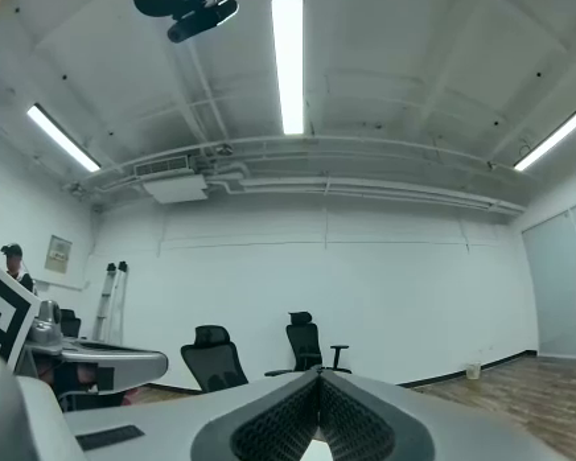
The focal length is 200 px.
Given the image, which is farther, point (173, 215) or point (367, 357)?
point (173, 215)

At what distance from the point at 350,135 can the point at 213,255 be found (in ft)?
8.753

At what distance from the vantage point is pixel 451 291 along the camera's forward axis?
222.7 cm

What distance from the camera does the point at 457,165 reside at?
8.122 feet

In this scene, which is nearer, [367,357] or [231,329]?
[367,357]

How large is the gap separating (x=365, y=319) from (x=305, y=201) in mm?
1887

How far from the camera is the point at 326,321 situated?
2285 millimetres

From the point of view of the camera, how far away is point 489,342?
178.5cm

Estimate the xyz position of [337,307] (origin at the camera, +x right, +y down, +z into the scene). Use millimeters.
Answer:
(620, 969, 2348)

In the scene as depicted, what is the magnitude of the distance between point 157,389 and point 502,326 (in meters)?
5.463

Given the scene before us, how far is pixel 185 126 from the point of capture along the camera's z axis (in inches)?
101.30

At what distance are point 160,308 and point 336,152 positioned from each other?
128.71 inches

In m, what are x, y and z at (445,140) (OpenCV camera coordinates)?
(2.463, -1.605, 2.610)

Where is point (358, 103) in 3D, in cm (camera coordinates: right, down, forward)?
(86.6, -172.9, 242.6)

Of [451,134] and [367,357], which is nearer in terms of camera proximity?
[367,357]

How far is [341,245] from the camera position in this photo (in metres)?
2.693

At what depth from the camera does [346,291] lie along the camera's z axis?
242.0 centimetres

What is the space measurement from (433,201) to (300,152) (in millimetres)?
2046

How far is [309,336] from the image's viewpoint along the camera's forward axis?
2125mm

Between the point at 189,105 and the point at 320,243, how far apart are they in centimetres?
232.8

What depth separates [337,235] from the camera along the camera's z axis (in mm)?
2756
